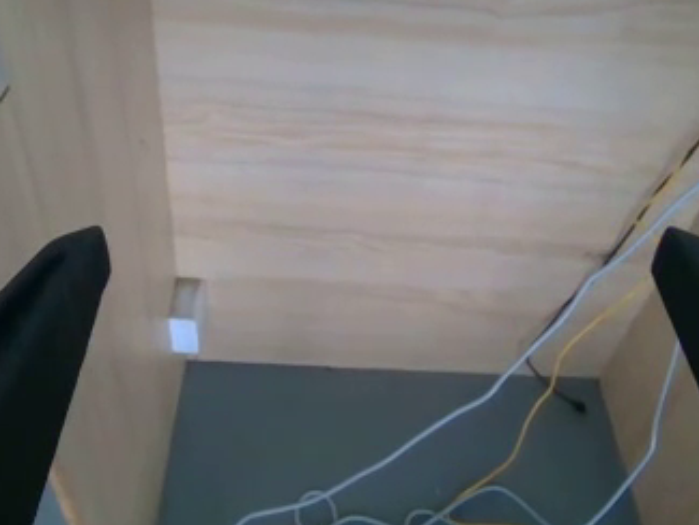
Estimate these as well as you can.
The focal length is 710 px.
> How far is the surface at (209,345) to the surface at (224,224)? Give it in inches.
10.1
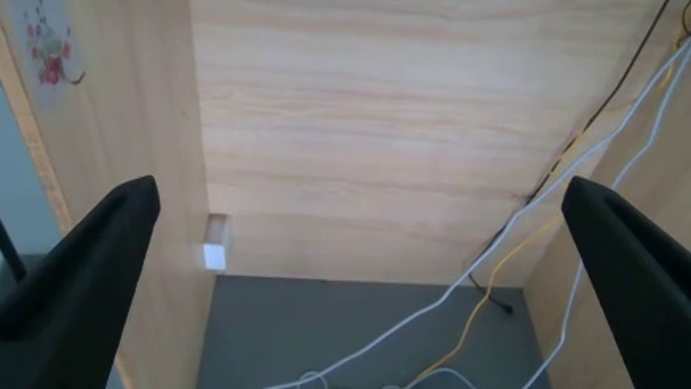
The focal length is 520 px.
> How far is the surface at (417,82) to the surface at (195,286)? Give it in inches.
20.0
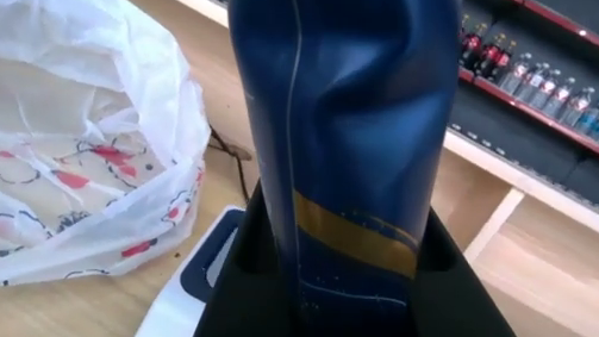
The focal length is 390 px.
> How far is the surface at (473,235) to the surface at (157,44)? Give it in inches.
16.9
